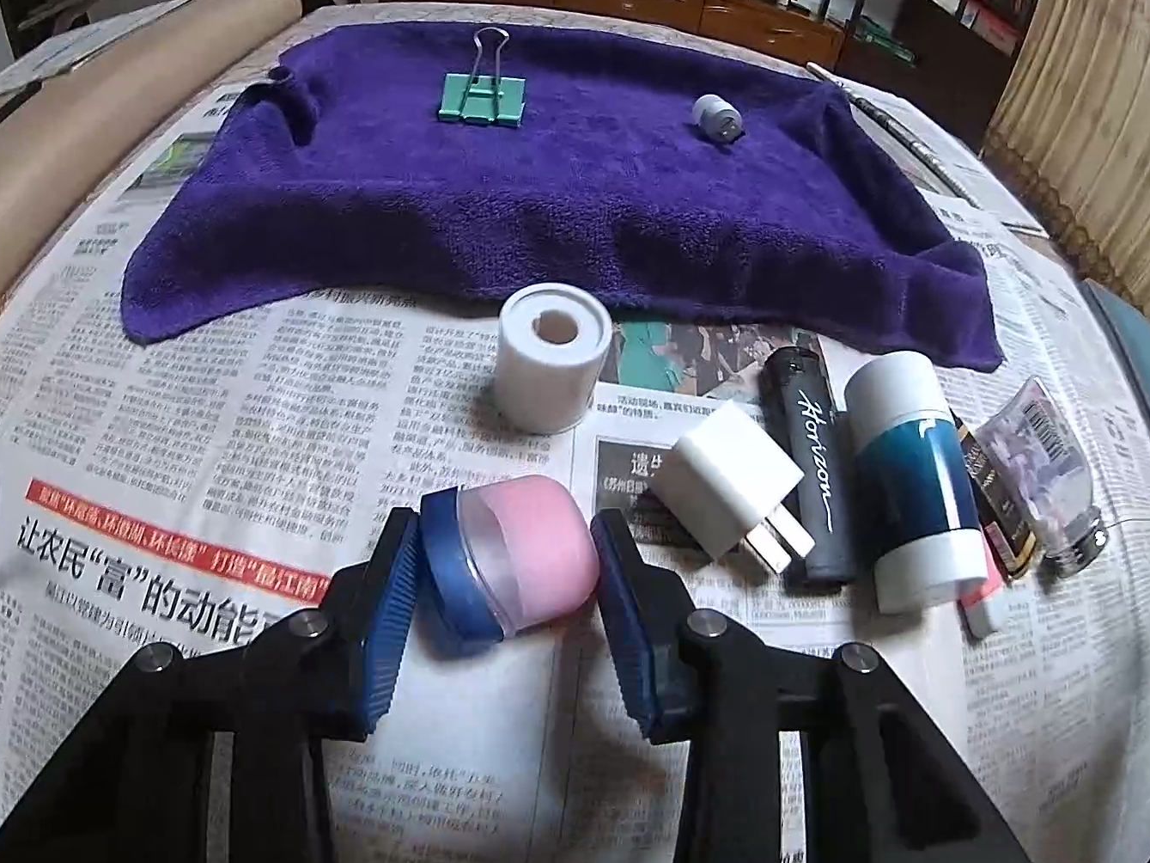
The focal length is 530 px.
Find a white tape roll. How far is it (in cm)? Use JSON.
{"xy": [553, 356], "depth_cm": 12.5}
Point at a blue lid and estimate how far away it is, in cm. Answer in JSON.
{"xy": [457, 570], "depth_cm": 9.9}
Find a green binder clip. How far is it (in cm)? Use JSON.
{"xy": [484, 96], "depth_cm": 23.9}
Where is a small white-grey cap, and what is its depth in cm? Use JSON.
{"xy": [714, 116], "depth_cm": 24.3}
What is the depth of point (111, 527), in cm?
11.8
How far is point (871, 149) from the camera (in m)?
0.228
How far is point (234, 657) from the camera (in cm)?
6.9
